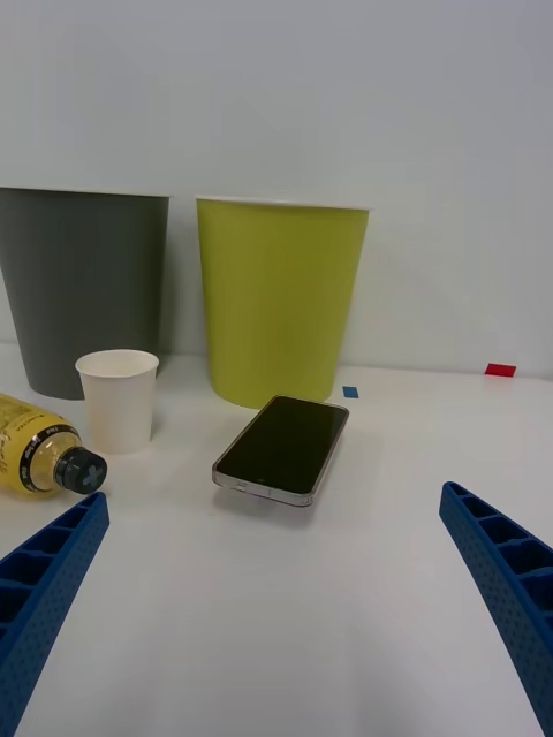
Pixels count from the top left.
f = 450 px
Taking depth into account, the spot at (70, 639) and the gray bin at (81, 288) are 33.1 cm apart.
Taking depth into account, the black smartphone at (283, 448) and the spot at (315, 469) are 3.6 cm apart.
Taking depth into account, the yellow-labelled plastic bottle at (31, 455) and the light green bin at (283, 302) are 27.3 cm apart.
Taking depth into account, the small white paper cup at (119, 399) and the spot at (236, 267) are 17.8 cm apart.
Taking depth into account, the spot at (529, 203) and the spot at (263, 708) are 63.4 cm apart.
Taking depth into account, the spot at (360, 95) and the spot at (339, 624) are 56.0 cm apart.
